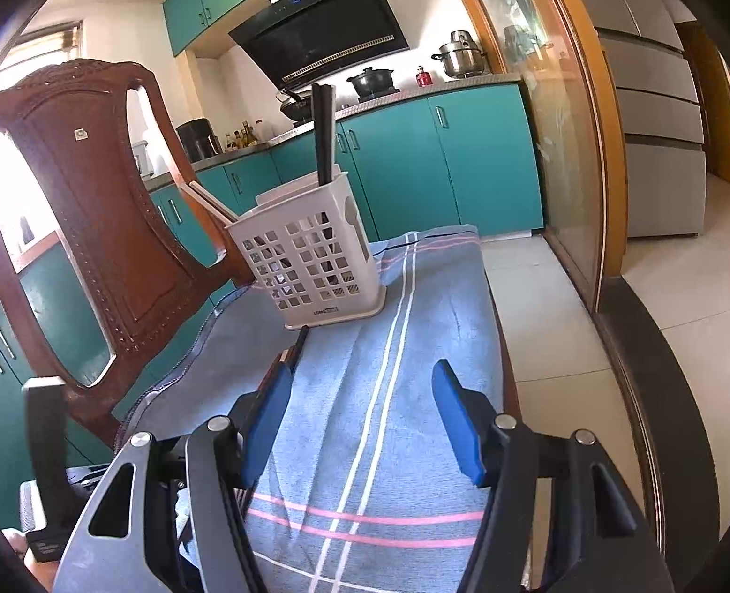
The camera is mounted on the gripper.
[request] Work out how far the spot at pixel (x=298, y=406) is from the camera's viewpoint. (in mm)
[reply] Roughly 220 millimeters.
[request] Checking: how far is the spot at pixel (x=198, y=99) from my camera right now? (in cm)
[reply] That's 114.4 centimeters.
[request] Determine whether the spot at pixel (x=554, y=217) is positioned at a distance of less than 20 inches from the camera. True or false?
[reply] false
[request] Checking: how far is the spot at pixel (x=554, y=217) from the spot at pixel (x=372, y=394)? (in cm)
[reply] Roughly 107.4 centimeters in a straight line.
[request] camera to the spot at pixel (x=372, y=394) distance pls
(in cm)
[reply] 20.3 centimeters or so.
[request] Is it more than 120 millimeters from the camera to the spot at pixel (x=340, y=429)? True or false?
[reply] true
